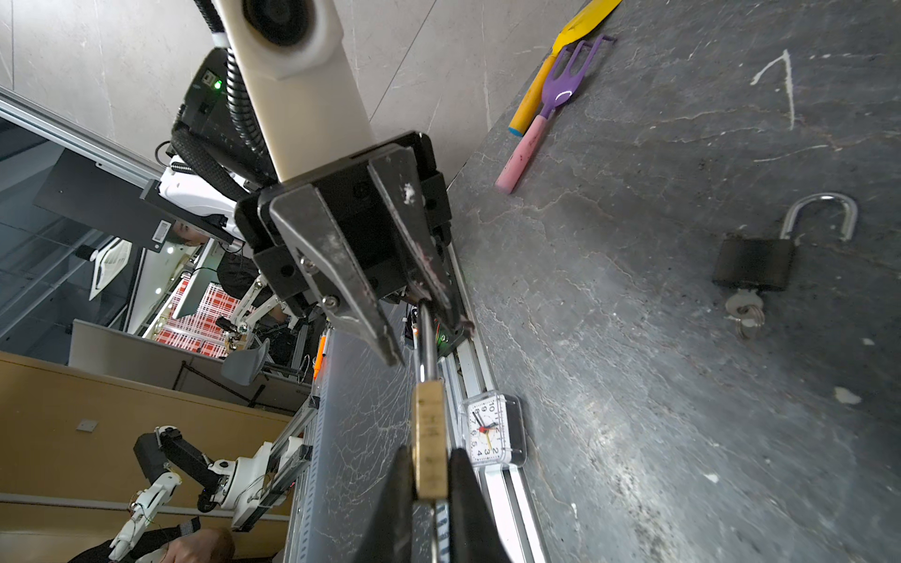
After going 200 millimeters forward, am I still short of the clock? nope
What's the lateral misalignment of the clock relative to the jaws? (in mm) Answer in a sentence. The TCP must translate sideways to align with the clock, by 60 millimeters to the right.
